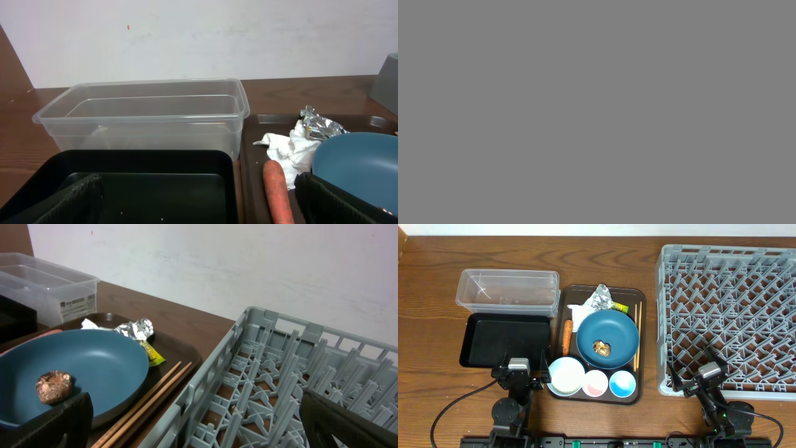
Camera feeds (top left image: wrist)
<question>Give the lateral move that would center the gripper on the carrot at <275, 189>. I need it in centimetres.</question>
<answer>Something like 9.4 cm to the right.</answer>
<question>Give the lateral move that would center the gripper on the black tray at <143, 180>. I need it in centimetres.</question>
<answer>Something like 8.6 cm to the left.</answer>
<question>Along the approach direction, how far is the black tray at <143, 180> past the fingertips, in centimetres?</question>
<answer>I'd say 15.7 cm.</answer>
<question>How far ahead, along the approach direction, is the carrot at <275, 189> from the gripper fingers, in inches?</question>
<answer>Roughly 4.4 in.</answer>
